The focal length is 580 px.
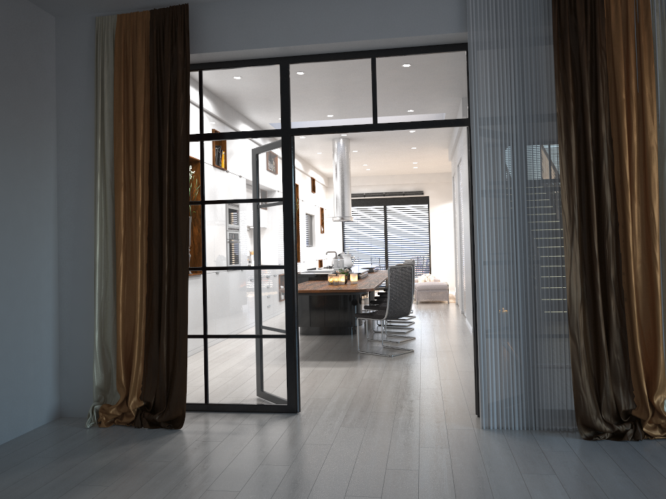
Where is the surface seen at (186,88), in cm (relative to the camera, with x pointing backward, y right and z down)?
(-417, -106, -106)

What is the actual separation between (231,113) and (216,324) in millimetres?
1636

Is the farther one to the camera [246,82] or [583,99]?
[246,82]

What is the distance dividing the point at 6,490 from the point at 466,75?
12.6ft

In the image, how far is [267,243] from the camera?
173 inches

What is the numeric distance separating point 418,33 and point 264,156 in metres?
1.44

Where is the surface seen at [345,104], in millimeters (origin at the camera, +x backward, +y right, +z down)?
(-4324, 95, -977)

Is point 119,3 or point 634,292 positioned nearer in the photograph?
point 634,292

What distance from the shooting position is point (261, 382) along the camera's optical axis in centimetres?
438

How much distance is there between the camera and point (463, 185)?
9.20 m

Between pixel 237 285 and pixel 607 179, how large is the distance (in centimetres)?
271

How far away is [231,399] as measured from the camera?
14.5 feet

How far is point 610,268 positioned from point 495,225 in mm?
757

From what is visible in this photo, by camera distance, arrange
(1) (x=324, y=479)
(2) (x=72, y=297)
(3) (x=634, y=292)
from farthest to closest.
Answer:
(2) (x=72, y=297), (3) (x=634, y=292), (1) (x=324, y=479)

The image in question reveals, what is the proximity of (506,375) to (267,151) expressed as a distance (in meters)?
2.35

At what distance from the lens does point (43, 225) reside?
14.0ft

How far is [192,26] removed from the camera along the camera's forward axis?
4291 mm

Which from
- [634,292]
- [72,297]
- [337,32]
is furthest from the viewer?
[72,297]

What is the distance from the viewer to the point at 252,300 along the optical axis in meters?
4.40

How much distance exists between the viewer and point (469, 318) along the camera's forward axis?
28.4ft

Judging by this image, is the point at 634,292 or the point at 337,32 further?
the point at 337,32

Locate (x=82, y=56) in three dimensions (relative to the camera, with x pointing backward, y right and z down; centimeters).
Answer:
(-442, -192, -137)

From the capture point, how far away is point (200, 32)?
14.0ft
